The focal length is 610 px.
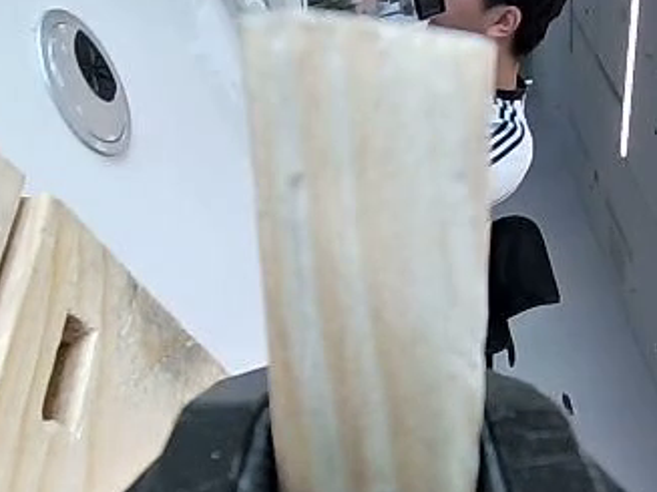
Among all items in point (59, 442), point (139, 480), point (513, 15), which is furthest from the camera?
point (513, 15)

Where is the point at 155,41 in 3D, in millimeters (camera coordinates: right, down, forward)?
(-96, -113, 371)

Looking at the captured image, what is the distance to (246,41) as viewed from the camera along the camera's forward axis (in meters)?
0.065

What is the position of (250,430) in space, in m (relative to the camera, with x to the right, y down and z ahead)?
(-0.009, 0.021, 0.068)

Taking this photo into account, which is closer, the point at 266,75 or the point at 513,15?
the point at 266,75

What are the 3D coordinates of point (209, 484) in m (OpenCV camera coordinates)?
(-0.012, 0.024, 0.060)

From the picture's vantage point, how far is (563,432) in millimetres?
64

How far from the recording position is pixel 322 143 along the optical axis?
0.209ft

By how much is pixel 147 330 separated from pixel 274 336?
17.6 centimetres

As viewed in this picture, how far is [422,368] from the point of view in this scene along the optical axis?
6.3 cm

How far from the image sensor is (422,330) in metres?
0.063

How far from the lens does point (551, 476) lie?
0.190 ft

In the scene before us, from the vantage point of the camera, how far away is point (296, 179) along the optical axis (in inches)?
2.52

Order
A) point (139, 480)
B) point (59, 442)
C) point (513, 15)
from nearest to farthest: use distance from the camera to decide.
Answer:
point (139, 480)
point (59, 442)
point (513, 15)

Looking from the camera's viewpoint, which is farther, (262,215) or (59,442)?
(59,442)

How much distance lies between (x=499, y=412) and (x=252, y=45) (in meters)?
0.048

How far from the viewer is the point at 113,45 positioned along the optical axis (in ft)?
1.057

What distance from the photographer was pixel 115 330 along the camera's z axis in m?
0.208

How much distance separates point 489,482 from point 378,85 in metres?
0.042
